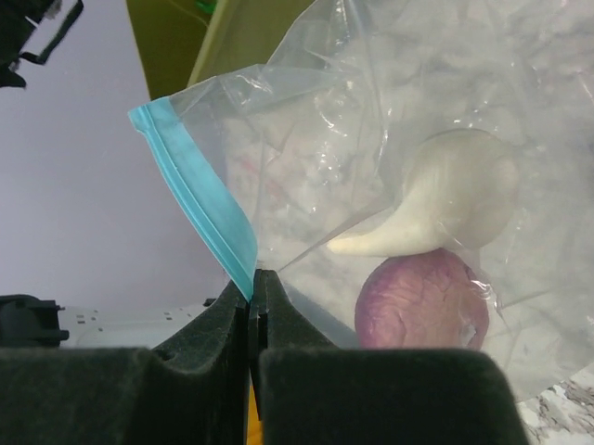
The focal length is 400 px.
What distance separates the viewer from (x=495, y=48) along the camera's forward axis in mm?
298

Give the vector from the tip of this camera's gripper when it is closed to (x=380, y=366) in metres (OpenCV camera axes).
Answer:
(0.022, -0.008, -0.115)

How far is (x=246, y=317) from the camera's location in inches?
3.88

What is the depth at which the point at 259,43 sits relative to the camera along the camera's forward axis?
348 millimetres

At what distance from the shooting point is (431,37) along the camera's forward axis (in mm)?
341

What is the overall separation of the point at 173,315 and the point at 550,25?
1.549 feet

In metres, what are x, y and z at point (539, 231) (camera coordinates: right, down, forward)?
(0.173, 0.006, 0.296)

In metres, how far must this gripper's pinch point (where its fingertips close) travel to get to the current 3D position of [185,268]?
0.718

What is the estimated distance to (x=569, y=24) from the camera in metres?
0.257

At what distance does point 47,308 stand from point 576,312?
1.607 feet

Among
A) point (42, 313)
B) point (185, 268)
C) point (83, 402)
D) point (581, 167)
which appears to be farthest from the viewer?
point (185, 268)

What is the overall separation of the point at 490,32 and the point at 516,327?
0.728ft

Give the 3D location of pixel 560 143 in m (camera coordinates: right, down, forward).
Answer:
(0.173, -0.052, 0.274)

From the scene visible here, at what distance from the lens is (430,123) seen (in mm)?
356

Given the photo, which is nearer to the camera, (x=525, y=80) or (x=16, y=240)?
(x=525, y=80)

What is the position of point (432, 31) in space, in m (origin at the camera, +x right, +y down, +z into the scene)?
(0.111, -0.158, 0.339)

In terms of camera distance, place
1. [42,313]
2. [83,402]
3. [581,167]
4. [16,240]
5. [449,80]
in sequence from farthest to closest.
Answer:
[16,240]
[42,313]
[449,80]
[581,167]
[83,402]

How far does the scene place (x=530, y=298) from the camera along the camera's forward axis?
30.8cm

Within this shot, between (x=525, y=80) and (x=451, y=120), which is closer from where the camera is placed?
(x=525, y=80)

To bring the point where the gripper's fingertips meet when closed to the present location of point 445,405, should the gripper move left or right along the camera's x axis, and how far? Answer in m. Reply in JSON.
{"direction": "right", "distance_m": 0.027}

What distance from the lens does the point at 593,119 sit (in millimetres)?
255

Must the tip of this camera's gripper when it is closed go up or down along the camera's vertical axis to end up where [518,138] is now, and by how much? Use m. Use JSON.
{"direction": "up", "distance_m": 0.080}

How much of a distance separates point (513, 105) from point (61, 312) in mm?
482

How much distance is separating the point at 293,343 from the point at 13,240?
735 millimetres

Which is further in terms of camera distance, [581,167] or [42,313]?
[42,313]

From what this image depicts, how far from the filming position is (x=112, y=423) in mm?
29

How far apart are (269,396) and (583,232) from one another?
1.005 feet
